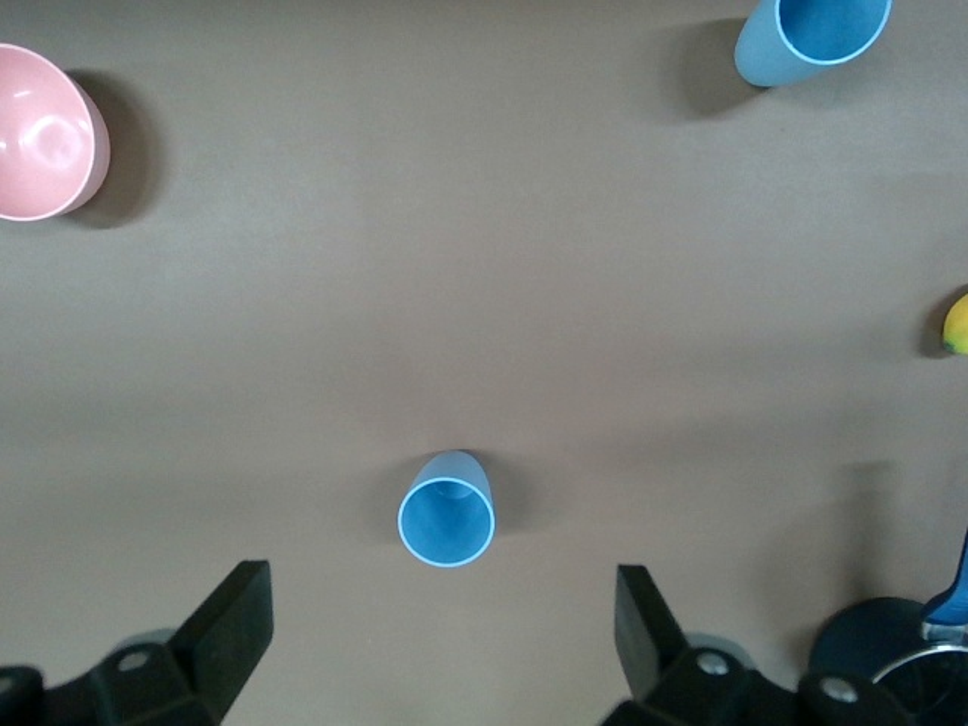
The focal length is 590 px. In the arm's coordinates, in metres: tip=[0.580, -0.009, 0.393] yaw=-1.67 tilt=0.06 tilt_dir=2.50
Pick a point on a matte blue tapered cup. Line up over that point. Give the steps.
Matte blue tapered cup: pixel (445, 521)
Going straight down, the gripper lands at: (483, 360)
Error right in the picture ≈ -0.036 m
Error up in the picture ≈ -0.141 m
Picture right, in the arm's axes = (cos(yaw), sin(yaw)) = (cos(-1.67), sin(-1.67)) = (-0.099, -0.995)
Picture up, in the arm's axes = (-sin(yaw), cos(yaw)) = (0.995, -0.099)
Move = error right × picture right + error up × picture up = -0.036 × (-0.099, -0.995) + (-0.141) × (0.995, -0.099) = (-0.137, 0.050) m
Target = tip + move = (0.580, -0.009) + (-0.137, 0.050) = (0.443, 0.041) m
Distance to move = √((-0.137)² + 0.050²) = 0.146 m
Lined up before moving (within 0.02 m)? 0.146 ≥ 0.02, so no
